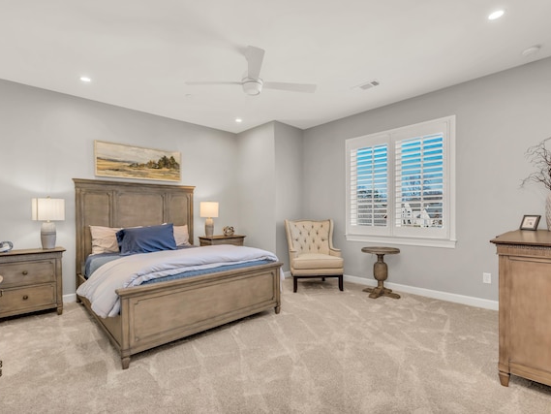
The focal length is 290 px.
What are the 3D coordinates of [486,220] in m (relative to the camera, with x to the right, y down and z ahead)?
(2.60, 0.17, 3.62)

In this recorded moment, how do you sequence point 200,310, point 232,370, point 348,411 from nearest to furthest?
1. point 348,411
2. point 232,370
3. point 200,310

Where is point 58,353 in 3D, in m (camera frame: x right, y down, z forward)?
(-1.91, 1.29, 2.48)

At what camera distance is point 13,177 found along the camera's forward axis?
3526mm

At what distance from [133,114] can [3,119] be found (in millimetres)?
1583

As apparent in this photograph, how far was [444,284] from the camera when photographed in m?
3.96

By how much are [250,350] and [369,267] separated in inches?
112

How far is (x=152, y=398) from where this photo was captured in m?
1.90

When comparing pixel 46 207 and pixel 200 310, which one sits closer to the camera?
pixel 200 310

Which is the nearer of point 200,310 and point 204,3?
point 204,3

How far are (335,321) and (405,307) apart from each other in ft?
3.46

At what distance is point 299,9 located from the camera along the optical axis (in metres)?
2.36

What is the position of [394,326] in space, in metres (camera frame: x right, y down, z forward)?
(1.26, 1.26, 3.09)

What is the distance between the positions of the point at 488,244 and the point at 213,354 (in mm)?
3444

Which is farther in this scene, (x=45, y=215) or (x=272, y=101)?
(x=272, y=101)

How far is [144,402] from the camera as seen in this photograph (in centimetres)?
185

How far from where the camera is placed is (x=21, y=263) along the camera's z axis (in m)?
3.20

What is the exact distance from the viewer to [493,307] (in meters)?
3.56

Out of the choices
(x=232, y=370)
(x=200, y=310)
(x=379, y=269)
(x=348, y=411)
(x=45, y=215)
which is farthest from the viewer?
(x=379, y=269)

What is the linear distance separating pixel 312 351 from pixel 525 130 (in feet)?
11.2

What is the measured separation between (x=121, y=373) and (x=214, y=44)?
2.99 m

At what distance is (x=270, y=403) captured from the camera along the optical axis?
1.86 m

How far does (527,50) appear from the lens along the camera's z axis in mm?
3036
